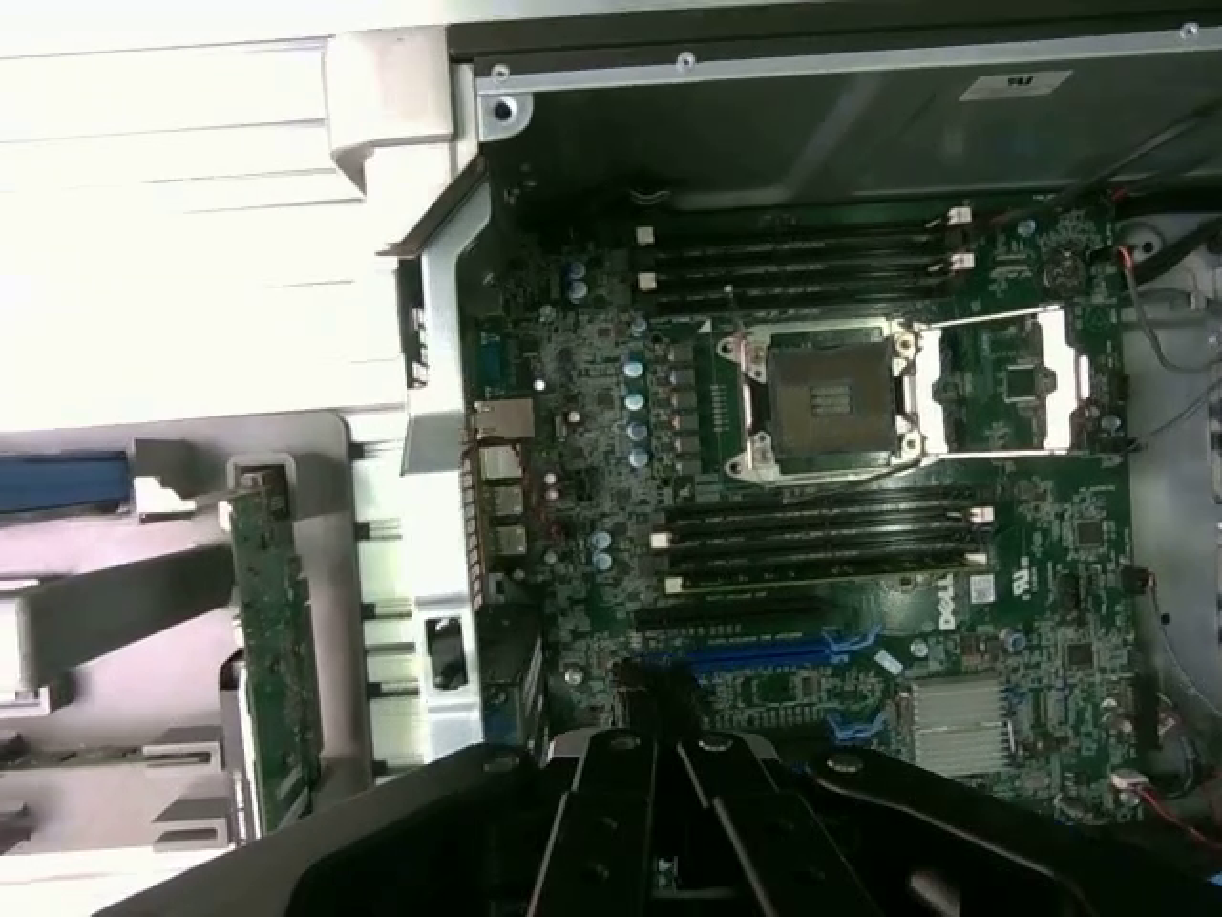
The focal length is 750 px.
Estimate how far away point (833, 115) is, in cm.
25.8
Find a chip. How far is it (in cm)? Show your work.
Position in the image: (833, 396)
Opposite edges: (772, 405), (894, 397)
Size in the image = √((894 - 772)² + (405 - 397)²) = 122 px
Actual size ≈ 5.8 cm
Depth = focal length × actual size / size in the image = 750 × 5.8 / 122 = 35.7 cm
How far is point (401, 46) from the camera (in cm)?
19.8
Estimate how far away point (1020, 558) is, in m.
0.36
